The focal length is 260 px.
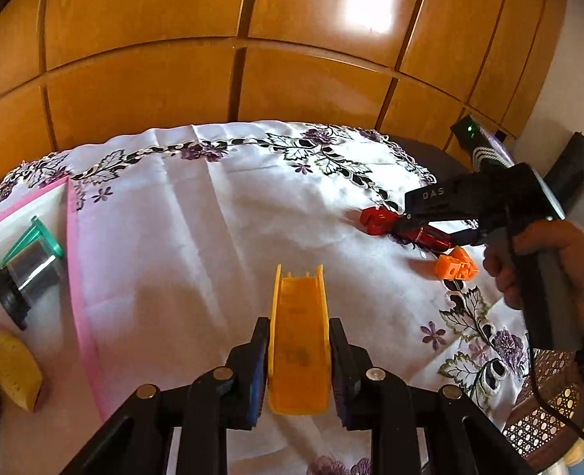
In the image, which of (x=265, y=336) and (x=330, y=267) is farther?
(x=330, y=267)

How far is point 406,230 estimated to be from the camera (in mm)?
252

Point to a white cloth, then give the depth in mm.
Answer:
[225,234], 227 mm

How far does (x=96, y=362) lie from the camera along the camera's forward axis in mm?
118

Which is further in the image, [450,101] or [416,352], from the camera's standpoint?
[450,101]

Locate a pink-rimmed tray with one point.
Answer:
(77, 296)

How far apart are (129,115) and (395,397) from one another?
530 mm

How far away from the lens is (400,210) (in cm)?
32.4

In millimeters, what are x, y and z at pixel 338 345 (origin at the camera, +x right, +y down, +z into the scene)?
(17, 40, 88)

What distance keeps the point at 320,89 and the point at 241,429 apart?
582 millimetres

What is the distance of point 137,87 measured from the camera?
13.23 inches

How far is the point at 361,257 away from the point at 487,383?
0.182m

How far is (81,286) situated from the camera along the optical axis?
0.152m

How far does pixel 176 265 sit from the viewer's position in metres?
0.192

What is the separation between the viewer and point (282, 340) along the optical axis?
10.1 cm

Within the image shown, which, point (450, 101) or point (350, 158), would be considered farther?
point (450, 101)

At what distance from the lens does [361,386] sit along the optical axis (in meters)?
0.068

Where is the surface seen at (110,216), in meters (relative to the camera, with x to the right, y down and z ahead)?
(-0.185, -0.026, 0.213)

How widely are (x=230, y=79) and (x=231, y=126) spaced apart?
109 mm
